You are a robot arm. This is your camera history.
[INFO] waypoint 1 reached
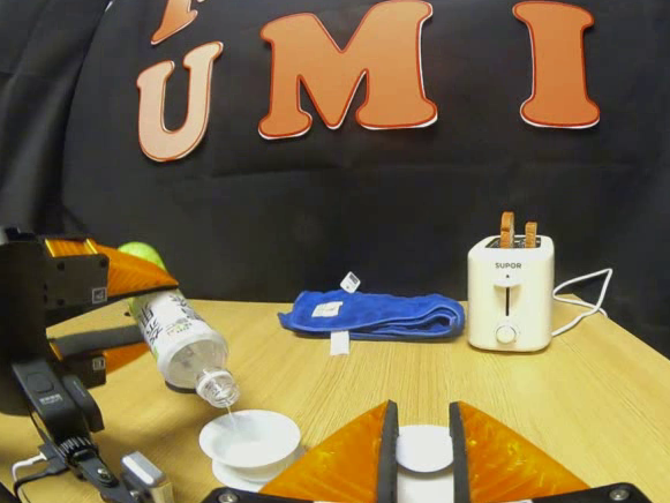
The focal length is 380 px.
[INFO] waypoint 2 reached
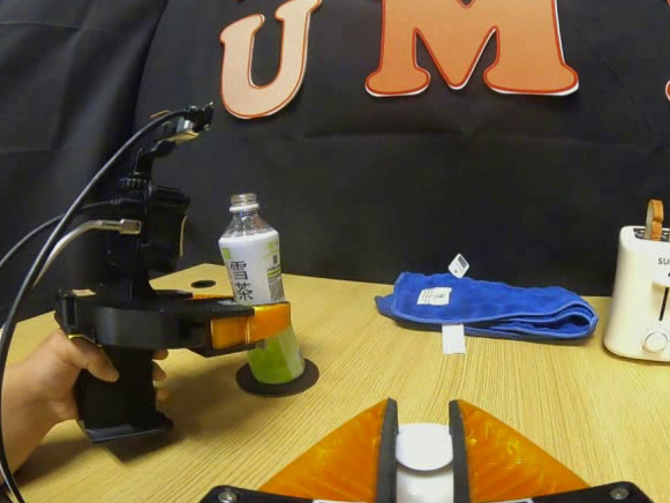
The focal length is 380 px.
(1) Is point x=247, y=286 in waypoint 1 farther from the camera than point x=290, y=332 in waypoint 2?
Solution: Yes
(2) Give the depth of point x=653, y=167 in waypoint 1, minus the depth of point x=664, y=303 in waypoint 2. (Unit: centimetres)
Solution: 19.0 centimetres
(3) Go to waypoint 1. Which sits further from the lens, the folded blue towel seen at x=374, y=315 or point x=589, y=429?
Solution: The folded blue towel seen at x=374, y=315
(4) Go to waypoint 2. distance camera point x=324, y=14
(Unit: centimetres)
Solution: 60.8 centimetres
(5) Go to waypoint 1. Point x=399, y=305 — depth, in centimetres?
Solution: 63.3 centimetres
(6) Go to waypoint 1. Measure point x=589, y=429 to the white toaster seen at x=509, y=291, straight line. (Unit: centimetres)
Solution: 23.1 centimetres
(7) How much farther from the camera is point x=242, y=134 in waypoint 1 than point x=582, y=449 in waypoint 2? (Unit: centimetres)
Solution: 54.1 centimetres
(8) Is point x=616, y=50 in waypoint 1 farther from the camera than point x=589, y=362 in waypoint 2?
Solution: Yes
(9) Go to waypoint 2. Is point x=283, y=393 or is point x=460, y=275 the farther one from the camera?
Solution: Point x=460, y=275
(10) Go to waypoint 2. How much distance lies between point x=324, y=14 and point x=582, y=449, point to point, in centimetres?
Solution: 86.4 centimetres
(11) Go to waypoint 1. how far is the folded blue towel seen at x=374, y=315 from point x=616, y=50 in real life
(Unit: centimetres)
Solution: 71.3 centimetres
